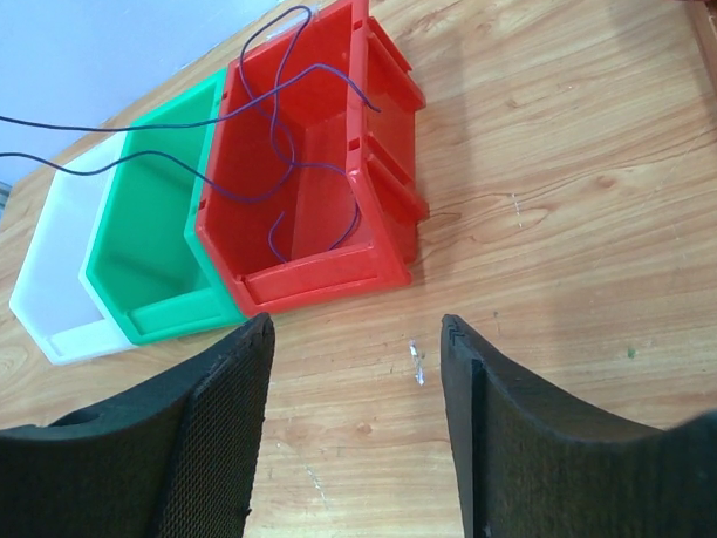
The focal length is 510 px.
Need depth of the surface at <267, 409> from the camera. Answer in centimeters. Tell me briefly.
33 cm.
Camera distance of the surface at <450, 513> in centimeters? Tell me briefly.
Roughly 24 cm from the viewpoint.
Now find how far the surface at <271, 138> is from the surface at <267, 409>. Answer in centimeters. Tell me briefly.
Best guess: 19 cm.
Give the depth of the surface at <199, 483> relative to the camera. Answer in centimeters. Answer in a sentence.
That's 9 cm.
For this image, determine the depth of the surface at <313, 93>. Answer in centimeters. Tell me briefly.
Somewhere near 37 cm.
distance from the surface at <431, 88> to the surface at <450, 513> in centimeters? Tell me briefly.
Close to 27 cm.
